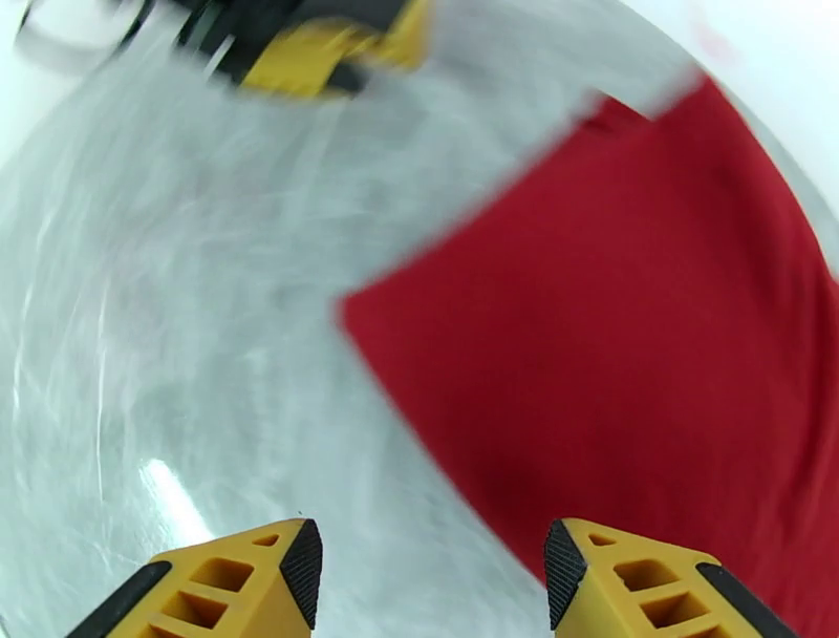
How far is the red cloth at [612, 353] from my fingertips?
A. 66 millimetres B. 23 millimetres C. 39 millimetres D. 112 millimetres
D. 112 millimetres
